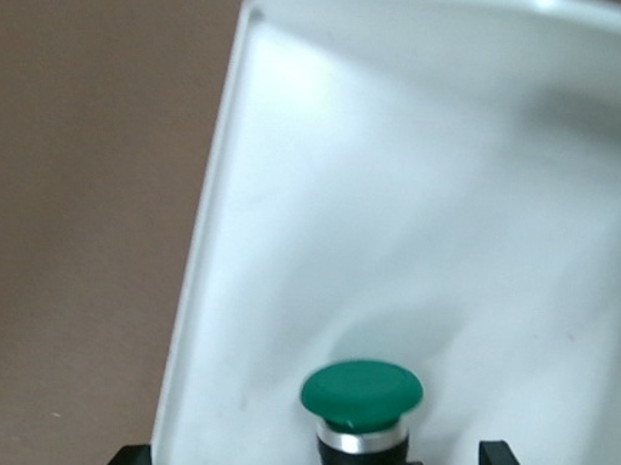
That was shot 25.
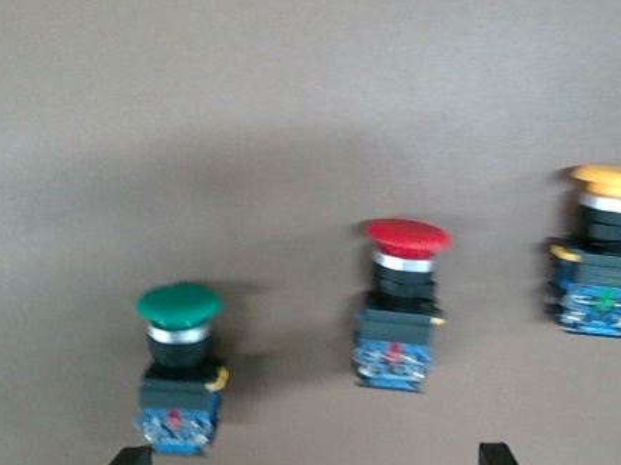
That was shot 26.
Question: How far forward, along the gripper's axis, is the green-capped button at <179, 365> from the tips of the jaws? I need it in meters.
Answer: 0.098 metres more.

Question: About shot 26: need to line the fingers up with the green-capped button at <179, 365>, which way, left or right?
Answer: Should be left.

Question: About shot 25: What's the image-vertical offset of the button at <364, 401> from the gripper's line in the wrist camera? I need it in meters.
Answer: I'd say 0.012 metres up.

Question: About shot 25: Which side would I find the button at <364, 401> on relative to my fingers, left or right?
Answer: Right for the button at <364, 401>.

